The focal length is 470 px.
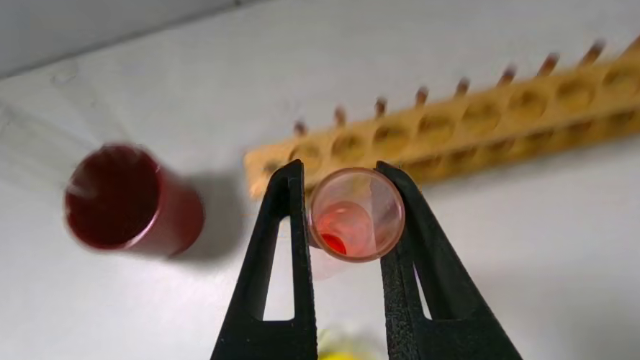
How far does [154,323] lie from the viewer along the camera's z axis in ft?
1.301

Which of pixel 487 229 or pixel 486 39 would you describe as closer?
pixel 487 229

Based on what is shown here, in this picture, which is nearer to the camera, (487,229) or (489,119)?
(489,119)

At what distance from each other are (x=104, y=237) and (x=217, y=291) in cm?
10.4

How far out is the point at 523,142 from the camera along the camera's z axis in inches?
14.68

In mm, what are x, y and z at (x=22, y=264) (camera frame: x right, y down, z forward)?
(-288, 82, 434)

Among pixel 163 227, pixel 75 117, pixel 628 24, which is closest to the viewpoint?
pixel 163 227

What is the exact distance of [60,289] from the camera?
42.0 cm

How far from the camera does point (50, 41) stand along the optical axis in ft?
1.531

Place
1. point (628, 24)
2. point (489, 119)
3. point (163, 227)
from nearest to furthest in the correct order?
1. point (489, 119)
2. point (163, 227)
3. point (628, 24)

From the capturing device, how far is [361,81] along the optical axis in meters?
0.431

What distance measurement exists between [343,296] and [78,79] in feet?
1.183

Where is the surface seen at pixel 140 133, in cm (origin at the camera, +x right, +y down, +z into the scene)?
(-17.9, -4.6, 45.5)

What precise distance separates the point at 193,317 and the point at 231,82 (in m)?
0.224

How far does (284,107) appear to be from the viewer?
43.7 cm

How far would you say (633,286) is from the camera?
34.6 cm

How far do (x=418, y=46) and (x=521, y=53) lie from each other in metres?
0.088

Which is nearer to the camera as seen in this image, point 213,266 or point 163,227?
point 163,227

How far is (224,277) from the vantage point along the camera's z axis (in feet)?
1.312

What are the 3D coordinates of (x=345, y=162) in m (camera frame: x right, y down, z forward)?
(0.017, -0.012, 0.320)

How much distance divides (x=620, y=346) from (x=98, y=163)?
40.9cm

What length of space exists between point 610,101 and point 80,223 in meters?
0.375

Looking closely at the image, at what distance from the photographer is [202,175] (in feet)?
1.415
